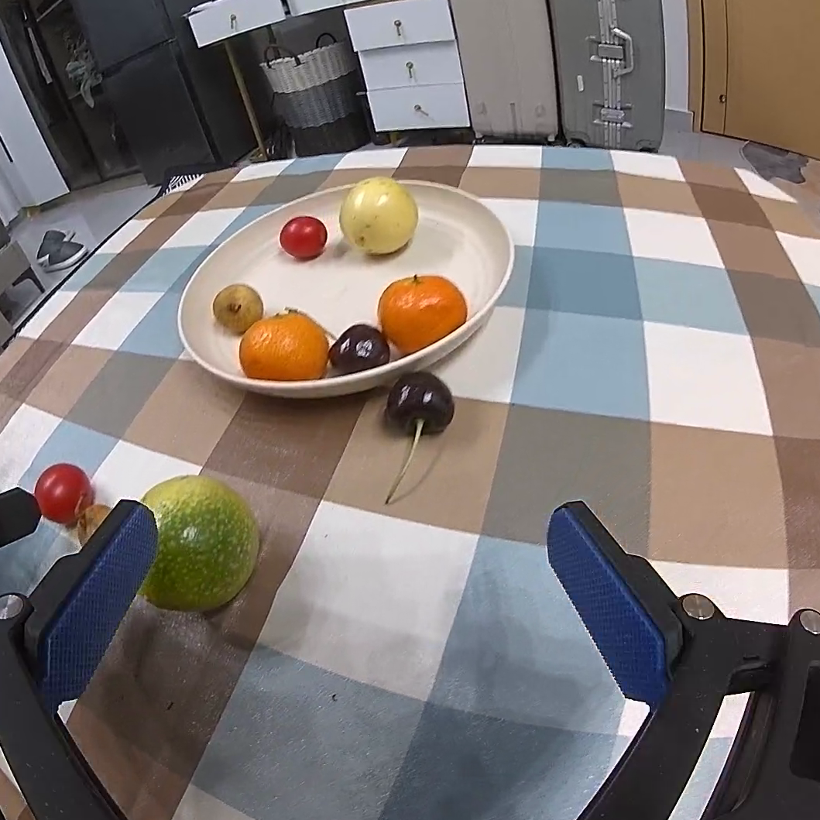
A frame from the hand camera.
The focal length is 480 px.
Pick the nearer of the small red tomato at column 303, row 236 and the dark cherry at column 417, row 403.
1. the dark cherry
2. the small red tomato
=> 1.
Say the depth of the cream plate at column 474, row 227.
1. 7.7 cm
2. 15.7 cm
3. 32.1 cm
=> 3.
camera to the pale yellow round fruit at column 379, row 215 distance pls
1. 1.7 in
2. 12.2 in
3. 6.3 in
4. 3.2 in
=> 2.
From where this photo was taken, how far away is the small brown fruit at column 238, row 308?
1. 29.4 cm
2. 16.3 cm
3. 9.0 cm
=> 1.
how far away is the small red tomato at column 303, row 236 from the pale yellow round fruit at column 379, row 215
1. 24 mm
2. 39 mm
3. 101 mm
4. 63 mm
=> 4.
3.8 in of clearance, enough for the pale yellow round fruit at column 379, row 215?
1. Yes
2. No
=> 1.
